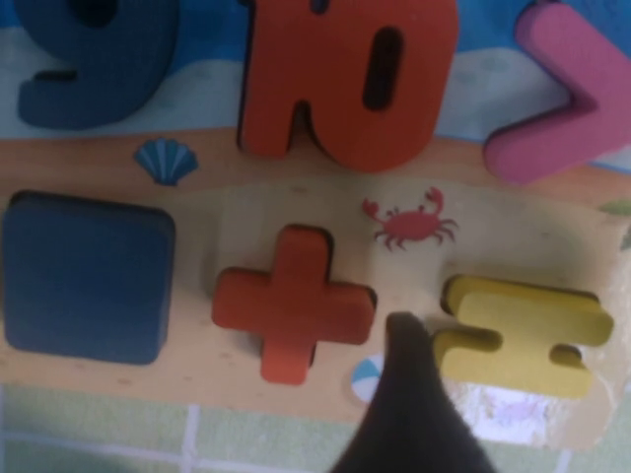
Say how far the spot at (x=521, y=114) is from the spot at (x=551, y=314). [cm] Just the number.
4.5
Say how far the spot at (x=122, y=85) is from the spot at (x=156, y=402). [cm] Just the number.
8.1
Say how far the spot at (x=273, y=320) is from the spot at (x=167, y=326). [cm] Just the number.
2.7
From the camera's point of view, which is nearer: the spot at (x=551, y=314) or the spot at (x=156, y=402)?
spot at (x=551, y=314)
Has the spot at (x=273, y=320) got more than 20 cm of space between it and the camera? Answer yes or no.
no
